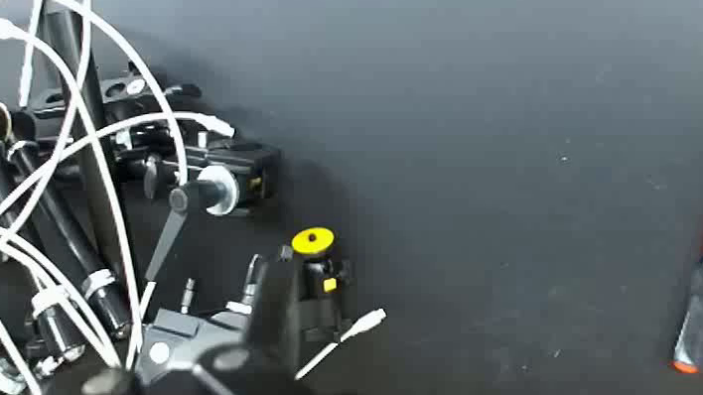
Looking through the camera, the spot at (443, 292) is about 60 centimeters away.
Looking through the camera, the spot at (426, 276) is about 60 centimeters away.
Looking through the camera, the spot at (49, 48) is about 61 centimeters away.
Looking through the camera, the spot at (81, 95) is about 60 centimeters away.
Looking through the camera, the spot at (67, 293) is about 56 centimeters away.
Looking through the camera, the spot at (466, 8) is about 55 centimeters away.
